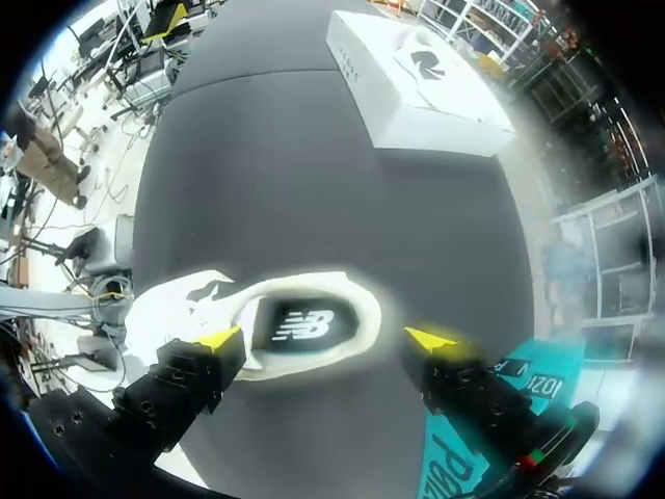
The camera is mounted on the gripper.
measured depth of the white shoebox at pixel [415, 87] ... 0.35 m
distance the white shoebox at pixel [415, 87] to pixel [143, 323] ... 0.61 m
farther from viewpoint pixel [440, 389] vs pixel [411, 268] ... pixel [411, 268]
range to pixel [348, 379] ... 0.24 m
